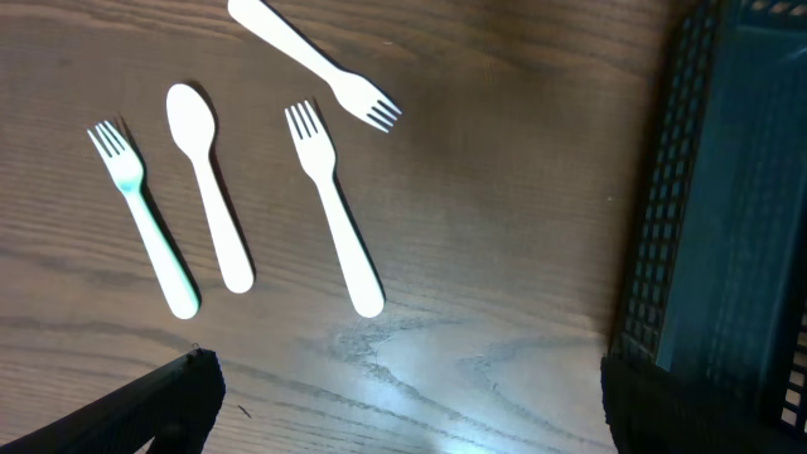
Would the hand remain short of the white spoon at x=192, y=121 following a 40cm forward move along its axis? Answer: no
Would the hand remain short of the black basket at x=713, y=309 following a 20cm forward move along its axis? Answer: no
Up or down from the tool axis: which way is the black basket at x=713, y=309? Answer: down
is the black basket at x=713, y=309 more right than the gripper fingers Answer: yes
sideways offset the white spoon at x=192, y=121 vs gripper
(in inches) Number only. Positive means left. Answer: 6.4
